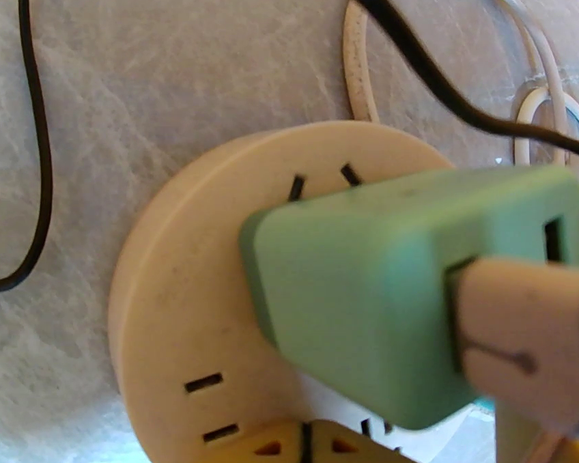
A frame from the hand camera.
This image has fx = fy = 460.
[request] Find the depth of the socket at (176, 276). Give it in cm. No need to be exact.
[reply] 8 cm
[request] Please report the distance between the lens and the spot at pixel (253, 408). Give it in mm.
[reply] 87 mm
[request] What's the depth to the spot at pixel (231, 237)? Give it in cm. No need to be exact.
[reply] 8 cm
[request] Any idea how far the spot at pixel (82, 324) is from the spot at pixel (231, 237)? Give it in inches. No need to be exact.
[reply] 2 in
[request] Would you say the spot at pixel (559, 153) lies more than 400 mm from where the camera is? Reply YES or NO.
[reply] NO
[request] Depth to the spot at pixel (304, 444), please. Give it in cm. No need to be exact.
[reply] 8 cm
